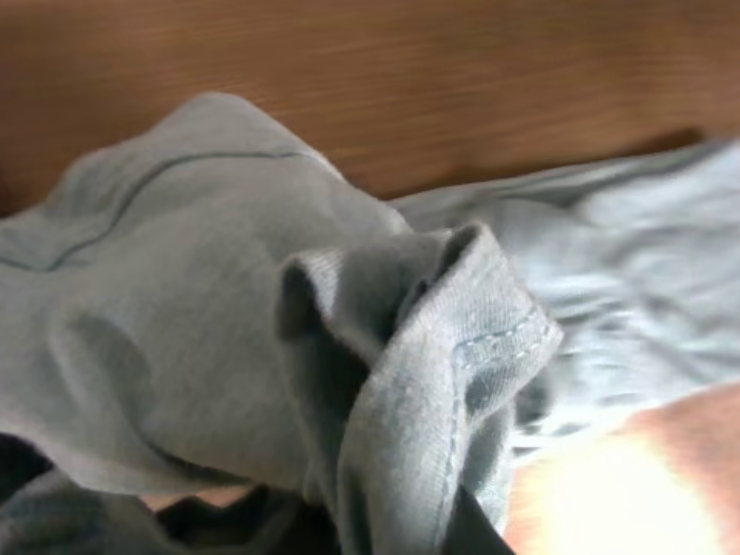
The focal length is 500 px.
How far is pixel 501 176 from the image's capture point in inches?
10.54

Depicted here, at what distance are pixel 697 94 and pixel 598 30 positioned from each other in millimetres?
77

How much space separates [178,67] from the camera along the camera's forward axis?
0.760 feet

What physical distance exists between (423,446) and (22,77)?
24.3cm

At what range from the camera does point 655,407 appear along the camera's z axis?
0.981ft

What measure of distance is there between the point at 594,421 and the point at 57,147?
29.9 centimetres

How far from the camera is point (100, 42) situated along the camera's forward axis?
0.225 m

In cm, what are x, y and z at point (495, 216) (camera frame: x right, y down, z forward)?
(6.6, -3.2, 26.1)

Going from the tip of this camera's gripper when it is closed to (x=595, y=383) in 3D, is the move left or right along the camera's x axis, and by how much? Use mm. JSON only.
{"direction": "right", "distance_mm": 119}

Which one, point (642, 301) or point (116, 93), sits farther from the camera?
point (642, 301)

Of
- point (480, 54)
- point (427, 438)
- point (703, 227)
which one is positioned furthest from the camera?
point (703, 227)

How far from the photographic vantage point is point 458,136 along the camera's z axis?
261 mm

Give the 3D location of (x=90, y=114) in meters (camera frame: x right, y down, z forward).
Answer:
(-0.123, -0.072, 0.226)

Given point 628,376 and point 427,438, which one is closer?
point 427,438

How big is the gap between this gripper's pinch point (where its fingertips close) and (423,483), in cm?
3.0

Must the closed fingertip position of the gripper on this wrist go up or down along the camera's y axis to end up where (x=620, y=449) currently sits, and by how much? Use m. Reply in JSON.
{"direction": "down", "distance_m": 0.071}

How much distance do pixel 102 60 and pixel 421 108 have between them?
14.8 centimetres

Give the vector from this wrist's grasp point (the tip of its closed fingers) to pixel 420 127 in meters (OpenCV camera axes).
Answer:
(0.022, -0.111, 0.162)

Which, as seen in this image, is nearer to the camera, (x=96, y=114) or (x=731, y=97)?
(x=96, y=114)

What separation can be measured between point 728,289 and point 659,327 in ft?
0.193

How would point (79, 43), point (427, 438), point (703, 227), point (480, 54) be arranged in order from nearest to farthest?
1. point (427, 438)
2. point (79, 43)
3. point (480, 54)
4. point (703, 227)

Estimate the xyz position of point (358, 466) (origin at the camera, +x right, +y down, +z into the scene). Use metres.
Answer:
(-0.001, 0.026, 0.068)

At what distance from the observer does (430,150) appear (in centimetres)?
25.9

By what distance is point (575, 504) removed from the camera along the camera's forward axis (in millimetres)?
291

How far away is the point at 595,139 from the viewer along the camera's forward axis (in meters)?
0.278

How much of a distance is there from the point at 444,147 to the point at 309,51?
82mm

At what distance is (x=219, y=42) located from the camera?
235mm
